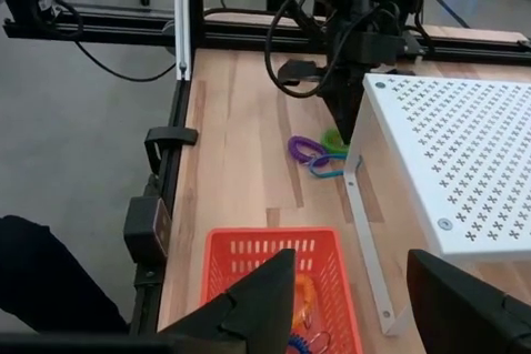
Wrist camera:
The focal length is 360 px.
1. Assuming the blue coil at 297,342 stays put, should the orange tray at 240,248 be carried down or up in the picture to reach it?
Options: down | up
down
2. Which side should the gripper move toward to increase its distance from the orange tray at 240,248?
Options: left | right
right
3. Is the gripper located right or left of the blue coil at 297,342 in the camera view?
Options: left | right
right
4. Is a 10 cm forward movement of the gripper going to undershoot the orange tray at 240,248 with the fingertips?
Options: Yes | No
Yes
